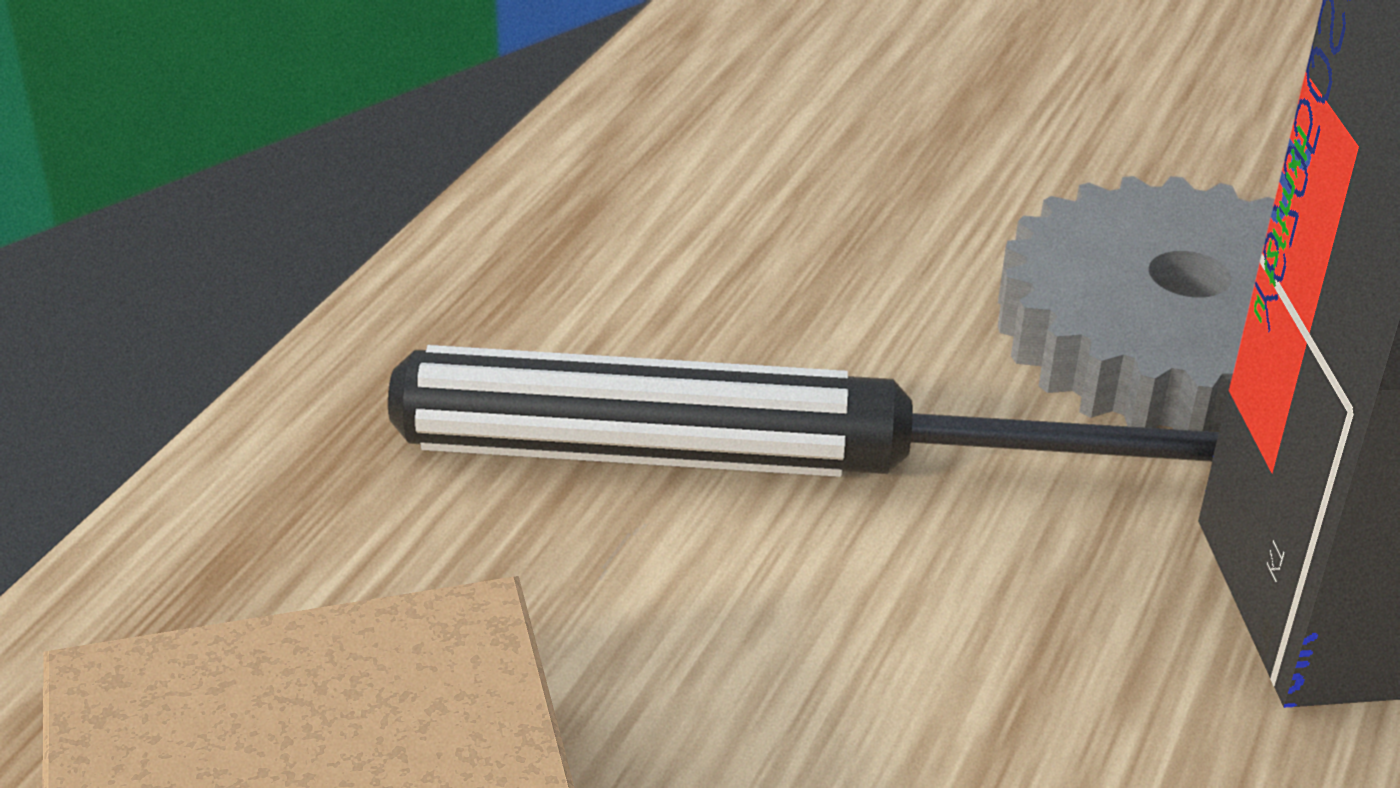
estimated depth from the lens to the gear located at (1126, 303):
317 mm.
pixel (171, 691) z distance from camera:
231 mm.
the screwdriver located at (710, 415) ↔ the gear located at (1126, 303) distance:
74 mm.
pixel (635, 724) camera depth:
259 mm.
